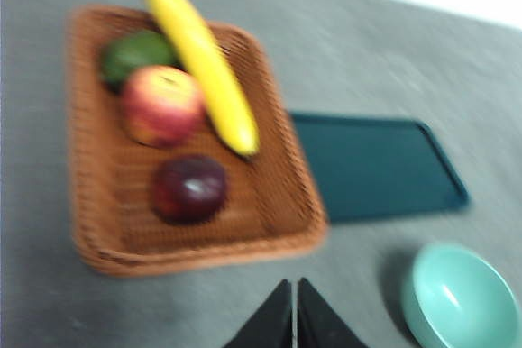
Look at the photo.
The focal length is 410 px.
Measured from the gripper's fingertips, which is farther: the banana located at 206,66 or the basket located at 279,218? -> banana
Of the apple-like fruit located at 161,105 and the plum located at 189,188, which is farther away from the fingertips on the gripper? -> apple-like fruit
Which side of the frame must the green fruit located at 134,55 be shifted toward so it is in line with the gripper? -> right
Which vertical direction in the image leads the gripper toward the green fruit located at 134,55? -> up
